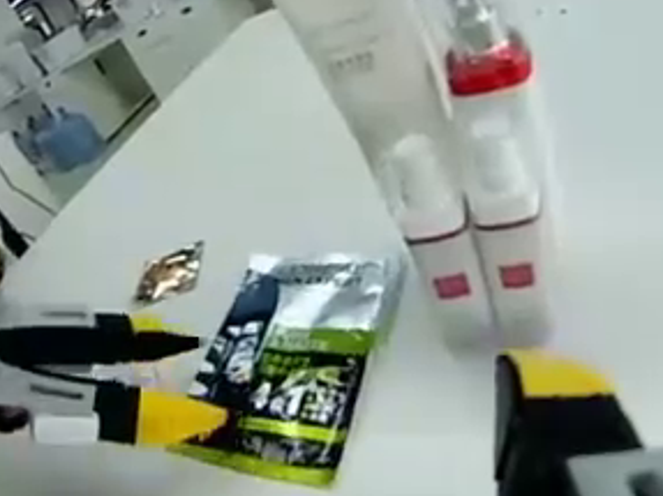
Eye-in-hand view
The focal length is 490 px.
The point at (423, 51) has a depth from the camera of 7.5 inches.
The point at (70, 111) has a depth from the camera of 126.5 inches.
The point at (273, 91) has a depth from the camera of 25.1 inches.
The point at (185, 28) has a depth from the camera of 101.5 inches.
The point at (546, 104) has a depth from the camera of 13.8 inches.
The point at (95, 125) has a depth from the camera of 132.5 inches.
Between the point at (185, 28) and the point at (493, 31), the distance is 112.3 inches.
